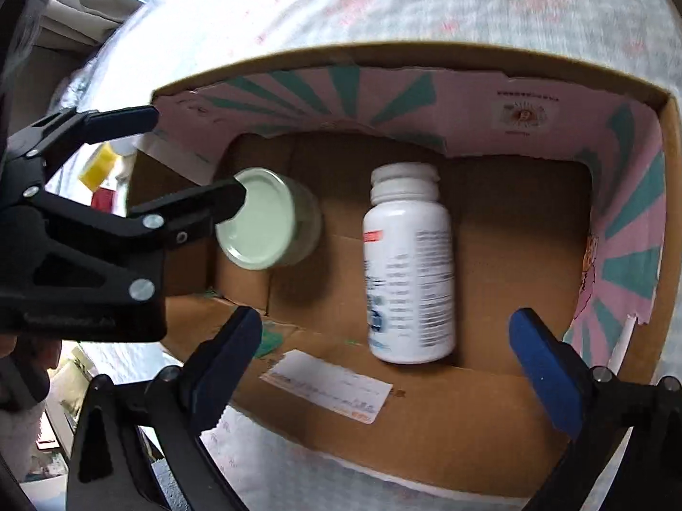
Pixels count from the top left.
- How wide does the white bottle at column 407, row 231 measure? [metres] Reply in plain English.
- The width across the white bottle at column 407, row 231 works out to 0.047 metres.
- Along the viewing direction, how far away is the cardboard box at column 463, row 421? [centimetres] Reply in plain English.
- The distance from the camera to the cardboard box at column 463, row 421 is 11.4 centimetres.
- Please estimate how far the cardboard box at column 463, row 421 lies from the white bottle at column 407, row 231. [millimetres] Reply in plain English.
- Taking depth into account, the cardboard box at column 463, row 421 and the white bottle at column 407, row 231 are 101 millimetres apart.
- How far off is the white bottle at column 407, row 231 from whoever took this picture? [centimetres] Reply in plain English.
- The white bottle at column 407, row 231 appears at a camera distance of 14.7 centimetres.
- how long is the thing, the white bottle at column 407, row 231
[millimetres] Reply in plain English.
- Based on the photo, the length of the white bottle at column 407, row 231 is estimated at 107 millimetres.
